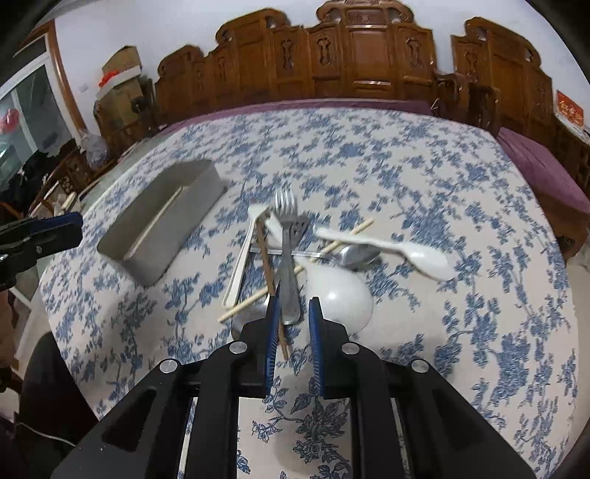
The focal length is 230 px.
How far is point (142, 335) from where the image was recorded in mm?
198

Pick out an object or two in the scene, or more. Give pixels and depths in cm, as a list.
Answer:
- metal fork (286, 258): 22.8 cm

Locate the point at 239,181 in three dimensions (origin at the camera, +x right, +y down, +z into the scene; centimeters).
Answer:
(-9.0, -11.1, 35.6)

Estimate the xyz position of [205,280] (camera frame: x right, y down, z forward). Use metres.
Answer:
(-0.096, 0.035, 0.234)

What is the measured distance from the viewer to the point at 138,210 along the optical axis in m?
0.308

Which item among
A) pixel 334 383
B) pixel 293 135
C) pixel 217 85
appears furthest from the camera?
pixel 217 85

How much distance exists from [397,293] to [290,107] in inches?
43.59

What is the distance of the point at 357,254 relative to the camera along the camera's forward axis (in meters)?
0.195

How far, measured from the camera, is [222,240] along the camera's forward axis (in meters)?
0.270

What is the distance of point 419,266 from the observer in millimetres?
187

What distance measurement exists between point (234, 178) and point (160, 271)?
7.86 inches

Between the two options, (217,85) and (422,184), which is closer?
(422,184)

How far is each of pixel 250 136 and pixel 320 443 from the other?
1.878 ft

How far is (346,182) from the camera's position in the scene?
11.92 inches

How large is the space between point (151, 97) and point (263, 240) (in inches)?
86.63

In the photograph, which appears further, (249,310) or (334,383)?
(249,310)

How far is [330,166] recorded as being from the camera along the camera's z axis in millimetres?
336

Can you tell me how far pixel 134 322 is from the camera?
0.211m
